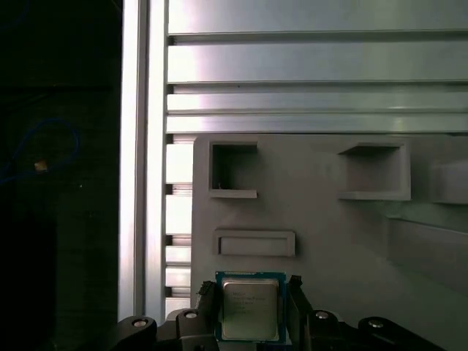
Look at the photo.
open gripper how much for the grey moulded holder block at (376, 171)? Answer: 48 mm
